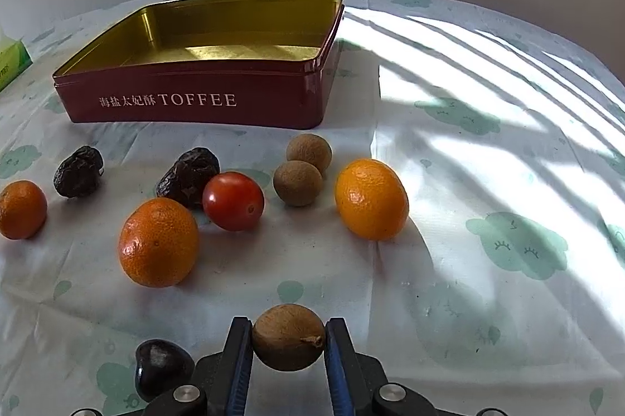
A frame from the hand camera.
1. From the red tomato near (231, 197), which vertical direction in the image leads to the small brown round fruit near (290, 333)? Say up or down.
Down
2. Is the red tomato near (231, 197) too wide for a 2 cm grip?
Yes
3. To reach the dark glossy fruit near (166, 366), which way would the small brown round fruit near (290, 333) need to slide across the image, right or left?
Left
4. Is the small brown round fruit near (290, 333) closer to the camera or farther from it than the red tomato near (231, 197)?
Closer
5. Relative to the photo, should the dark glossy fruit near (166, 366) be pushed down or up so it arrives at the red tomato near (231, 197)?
Up
